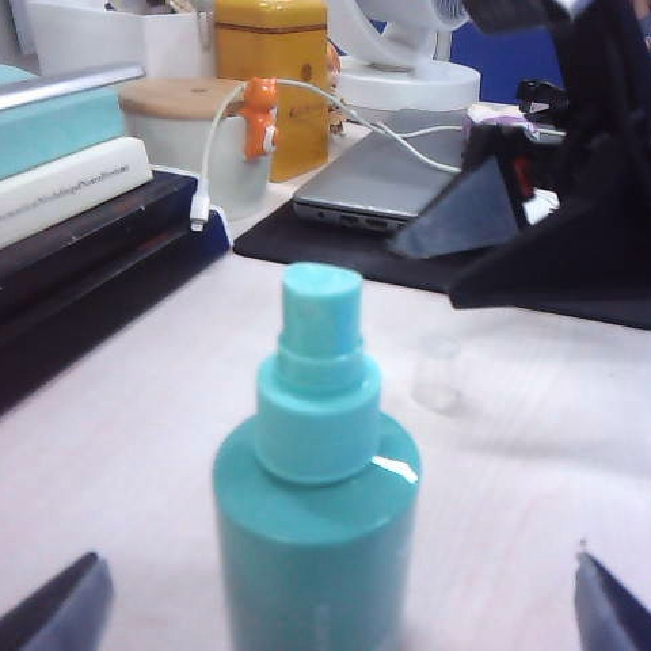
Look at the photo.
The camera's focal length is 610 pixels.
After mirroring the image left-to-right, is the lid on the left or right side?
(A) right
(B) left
B
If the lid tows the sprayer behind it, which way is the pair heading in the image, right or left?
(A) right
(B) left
A
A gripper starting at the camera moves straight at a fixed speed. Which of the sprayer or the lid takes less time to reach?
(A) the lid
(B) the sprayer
B
